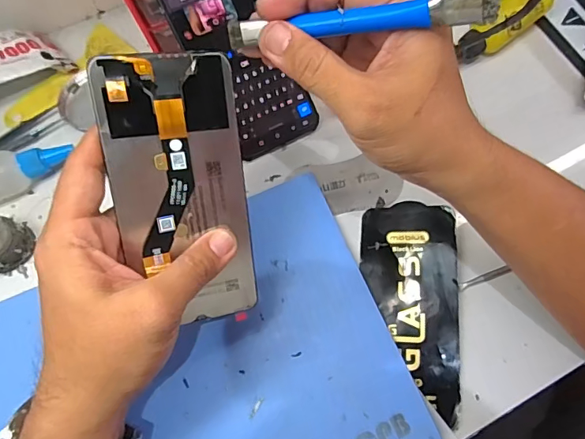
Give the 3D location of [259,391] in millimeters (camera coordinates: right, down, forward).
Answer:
(-21, 117, 325)

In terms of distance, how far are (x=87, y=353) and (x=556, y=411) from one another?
1.683ft

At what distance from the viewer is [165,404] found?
0.330 m

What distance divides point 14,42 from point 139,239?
0.919 ft

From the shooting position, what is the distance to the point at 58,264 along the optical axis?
0.792 feet

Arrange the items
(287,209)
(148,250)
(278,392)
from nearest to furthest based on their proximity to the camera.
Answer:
(148,250) → (278,392) → (287,209)

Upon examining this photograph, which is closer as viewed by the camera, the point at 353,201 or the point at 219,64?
the point at 219,64

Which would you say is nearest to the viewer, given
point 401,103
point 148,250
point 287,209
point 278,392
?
point 401,103

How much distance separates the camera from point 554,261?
254mm

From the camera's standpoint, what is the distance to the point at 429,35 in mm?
218

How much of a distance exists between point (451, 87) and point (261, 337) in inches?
8.41

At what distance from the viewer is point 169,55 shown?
0.252 metres

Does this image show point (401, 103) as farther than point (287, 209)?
No

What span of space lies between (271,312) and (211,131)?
14.2cm

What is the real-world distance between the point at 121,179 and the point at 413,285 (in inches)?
8.36

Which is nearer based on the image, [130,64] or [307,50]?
[307,50]

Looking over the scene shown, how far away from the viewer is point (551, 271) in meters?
0.261

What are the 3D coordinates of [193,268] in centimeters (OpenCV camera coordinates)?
(-5.2, 2.6, 25.9)

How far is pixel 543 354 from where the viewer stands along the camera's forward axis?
1.040 ft

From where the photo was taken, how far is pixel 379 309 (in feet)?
1.101

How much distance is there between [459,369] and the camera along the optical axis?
1.041ft

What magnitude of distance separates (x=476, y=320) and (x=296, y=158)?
195 millimetres

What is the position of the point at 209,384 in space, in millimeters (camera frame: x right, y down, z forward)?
(-55, 112, 331)
